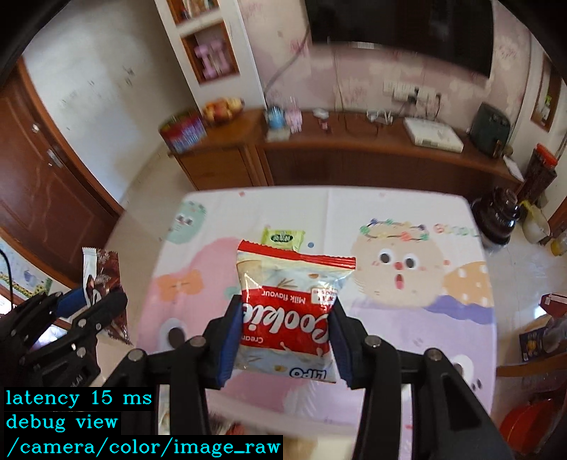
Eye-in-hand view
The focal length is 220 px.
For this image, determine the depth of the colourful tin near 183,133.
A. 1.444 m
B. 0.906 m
B.
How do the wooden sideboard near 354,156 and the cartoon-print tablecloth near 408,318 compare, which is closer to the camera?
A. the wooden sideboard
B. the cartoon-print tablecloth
B.
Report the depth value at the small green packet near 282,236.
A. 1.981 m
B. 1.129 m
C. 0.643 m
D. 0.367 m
D.
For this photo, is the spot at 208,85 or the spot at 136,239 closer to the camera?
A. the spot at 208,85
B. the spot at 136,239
A.
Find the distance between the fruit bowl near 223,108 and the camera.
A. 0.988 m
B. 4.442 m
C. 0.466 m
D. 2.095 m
A.
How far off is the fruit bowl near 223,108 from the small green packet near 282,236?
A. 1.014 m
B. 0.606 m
A.
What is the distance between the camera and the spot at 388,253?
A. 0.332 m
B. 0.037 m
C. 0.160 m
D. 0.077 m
A.
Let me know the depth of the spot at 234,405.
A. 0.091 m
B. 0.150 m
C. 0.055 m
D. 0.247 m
D.
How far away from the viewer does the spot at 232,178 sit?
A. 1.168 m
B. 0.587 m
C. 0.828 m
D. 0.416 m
A.
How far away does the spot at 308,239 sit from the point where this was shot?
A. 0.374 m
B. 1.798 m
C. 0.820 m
A.
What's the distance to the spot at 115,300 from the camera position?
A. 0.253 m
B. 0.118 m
B.
